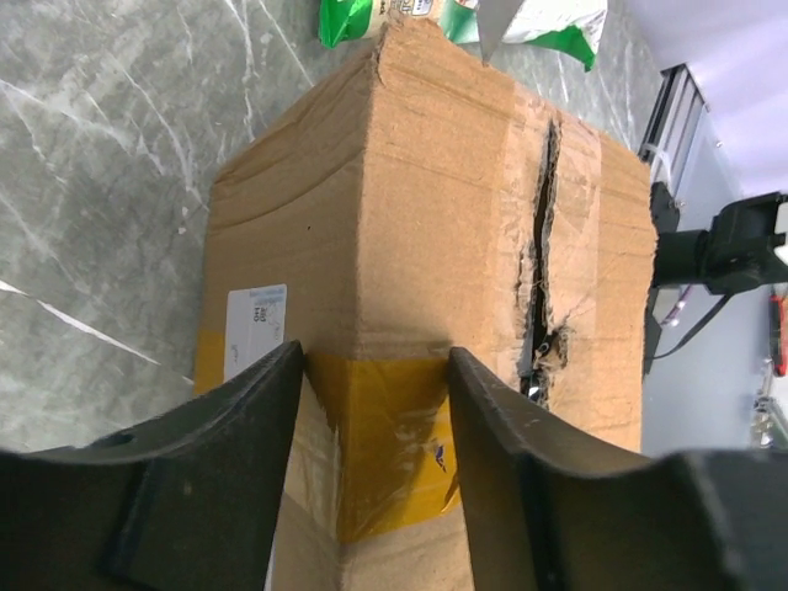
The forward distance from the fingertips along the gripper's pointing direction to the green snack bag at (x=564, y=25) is 33 centimeters.
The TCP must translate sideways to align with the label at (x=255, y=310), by 5 centimeters left.
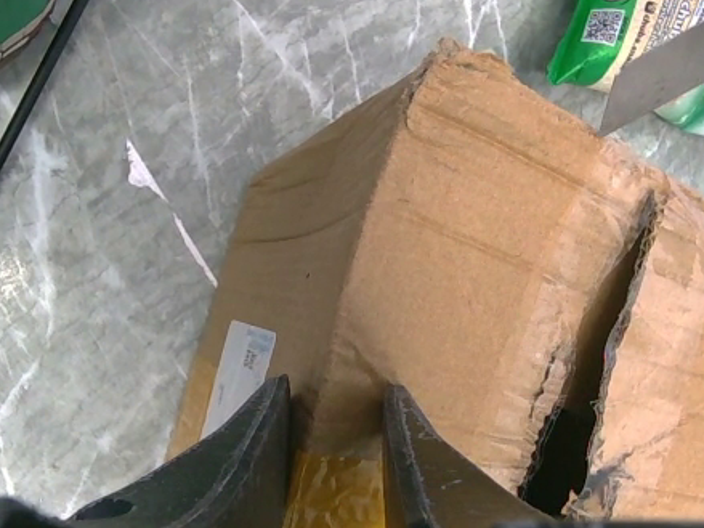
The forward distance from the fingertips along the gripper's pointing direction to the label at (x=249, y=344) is 3 centimeters.
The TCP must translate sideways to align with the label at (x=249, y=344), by 3 centimeters left.
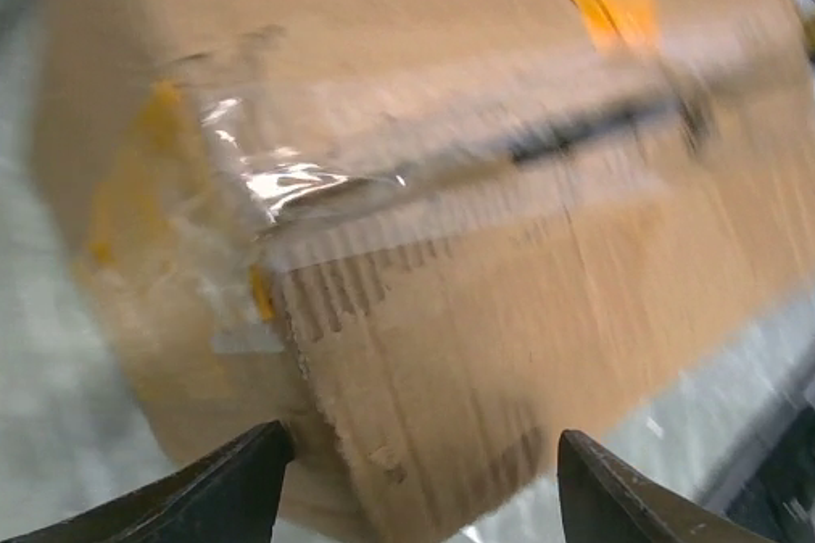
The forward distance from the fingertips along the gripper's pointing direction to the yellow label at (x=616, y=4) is 12 centimeters.
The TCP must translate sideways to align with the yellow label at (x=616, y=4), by 6 centimeters right.
